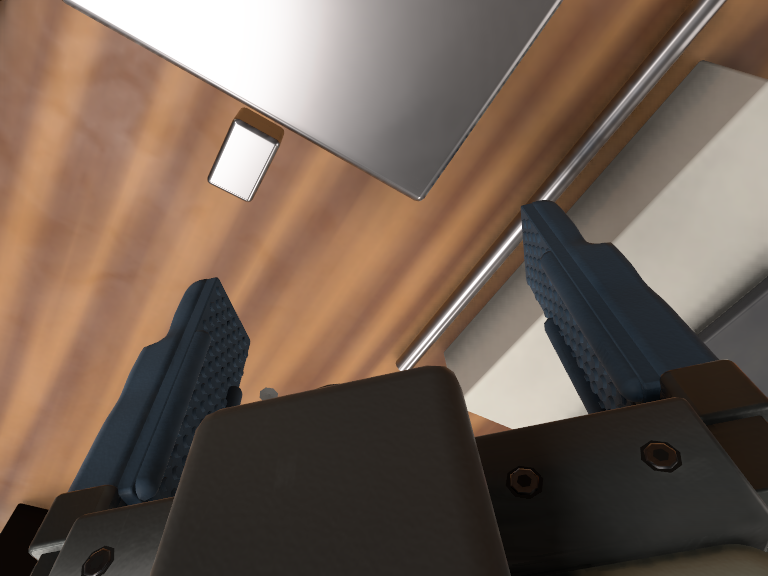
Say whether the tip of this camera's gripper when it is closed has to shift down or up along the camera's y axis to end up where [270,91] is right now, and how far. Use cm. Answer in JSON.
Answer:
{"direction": "up", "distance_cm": 3.6}

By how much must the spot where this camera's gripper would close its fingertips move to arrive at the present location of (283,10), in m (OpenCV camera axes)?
(-0.016, -0.048, -0.068)

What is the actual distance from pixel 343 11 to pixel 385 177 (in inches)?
1.31

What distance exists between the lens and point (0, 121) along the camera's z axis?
0.239m

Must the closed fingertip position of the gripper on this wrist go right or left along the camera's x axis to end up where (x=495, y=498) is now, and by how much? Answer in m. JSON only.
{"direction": "right", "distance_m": 0.017}

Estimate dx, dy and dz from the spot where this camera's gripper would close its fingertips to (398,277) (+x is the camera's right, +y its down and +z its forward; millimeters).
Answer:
(12, -3, 146)

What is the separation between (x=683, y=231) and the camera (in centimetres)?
23.9

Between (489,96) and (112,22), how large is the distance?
7.3 cm

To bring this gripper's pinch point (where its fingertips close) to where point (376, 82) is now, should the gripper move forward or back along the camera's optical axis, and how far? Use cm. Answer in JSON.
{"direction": "back", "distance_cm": 6.0}

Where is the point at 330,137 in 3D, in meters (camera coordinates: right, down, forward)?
(-0.011, -0.032, 0.104)

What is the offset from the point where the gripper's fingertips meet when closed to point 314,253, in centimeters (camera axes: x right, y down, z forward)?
(-3.9, -1.7, 13.3)

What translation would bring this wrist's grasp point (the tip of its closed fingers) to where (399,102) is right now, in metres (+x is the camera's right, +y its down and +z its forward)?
(0.006, -0.035, -0.058)

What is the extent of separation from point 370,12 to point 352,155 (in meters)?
0.027

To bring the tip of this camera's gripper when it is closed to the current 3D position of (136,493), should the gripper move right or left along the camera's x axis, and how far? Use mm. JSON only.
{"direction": "left", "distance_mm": 45}

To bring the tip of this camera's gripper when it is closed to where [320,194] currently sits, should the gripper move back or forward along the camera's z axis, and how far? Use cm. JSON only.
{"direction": "forward", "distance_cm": 11.2}

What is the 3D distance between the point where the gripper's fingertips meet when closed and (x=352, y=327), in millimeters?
170

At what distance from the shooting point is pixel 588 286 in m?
0.109

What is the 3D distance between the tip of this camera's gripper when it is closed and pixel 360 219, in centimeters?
12.8

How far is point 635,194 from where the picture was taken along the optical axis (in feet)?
0.793

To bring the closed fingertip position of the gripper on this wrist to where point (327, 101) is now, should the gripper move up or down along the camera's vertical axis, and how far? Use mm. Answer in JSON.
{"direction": "up", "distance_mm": 35}
